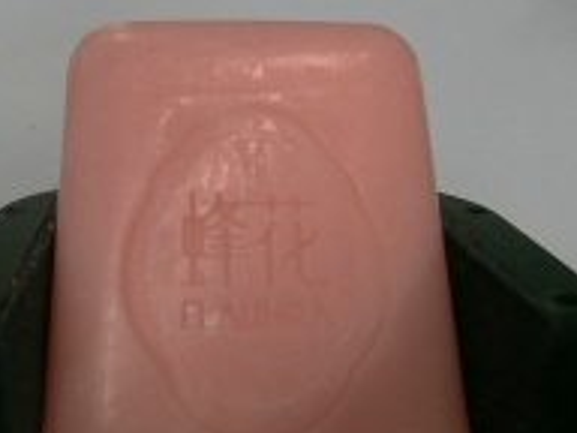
I'm checking: the spot at pixel 464,395 further than 40 millimeters from the camera? Format: JSON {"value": true}
Tell me the distance from the viewpoint to the spot at pixel 464,305. Report lengths in mm. Roughly is fine. Format: JSON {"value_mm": 84}
What's the camera's distance to the spot at pixel 151,130 in mm? Roughly is fine. Format: JSON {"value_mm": 77}
From the camera, how far is the spot at pixel 299,269 in mm? Roughly is fine. Format: JSON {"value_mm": 75}
What is the depth value of the spot at pixel 139,181 in mm? Roughly is fine. Format: JSON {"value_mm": 75}
Straight-line distance, the spot at pixel 299,269 to the spot at pixel 464,395 in mm? Roughly is fine. Format: JSON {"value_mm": 26}
Give me the direct distance from the spot at pixel 464,305 to the spot at pixel 151,130. Report lengths in mm. Roughly is fine. Format: JSON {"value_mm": 43}
